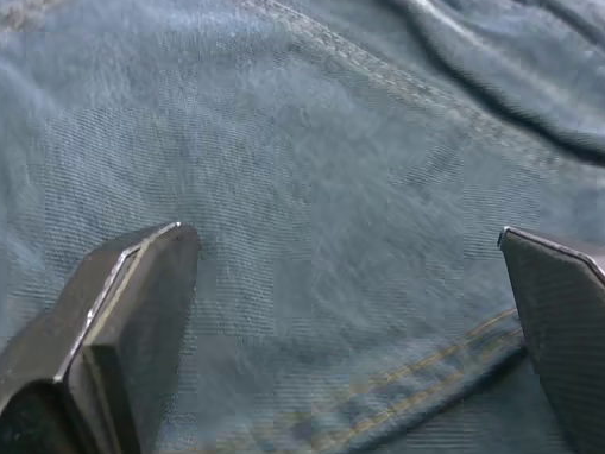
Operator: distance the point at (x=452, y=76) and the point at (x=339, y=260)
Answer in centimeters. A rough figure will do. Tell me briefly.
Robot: From the point at (x=452, y=76) to the point at (x=339, y=260) it is 10 centimeters.
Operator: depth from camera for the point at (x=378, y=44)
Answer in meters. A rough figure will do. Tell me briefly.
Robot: The range from the camera to the point at (x=378, y=44) is 0.17 meters.
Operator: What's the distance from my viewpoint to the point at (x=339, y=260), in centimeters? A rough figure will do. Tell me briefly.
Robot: The point at (x=339, y=260) has a depth from the camera of 12 centimeters.
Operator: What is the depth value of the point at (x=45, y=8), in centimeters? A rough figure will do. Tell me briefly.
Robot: Seen from the camera, the point at (x=45, y=8) lies at a depth of 15 centimeters.
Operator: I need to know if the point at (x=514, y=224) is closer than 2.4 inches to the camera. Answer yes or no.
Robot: no
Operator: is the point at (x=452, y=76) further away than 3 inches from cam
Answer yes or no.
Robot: yes
